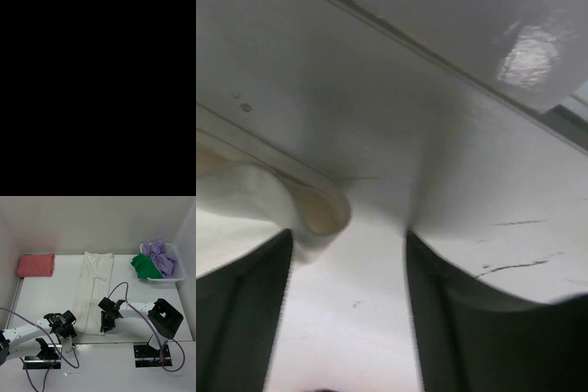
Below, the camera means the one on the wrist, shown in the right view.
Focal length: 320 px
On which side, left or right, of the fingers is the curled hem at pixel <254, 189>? Left
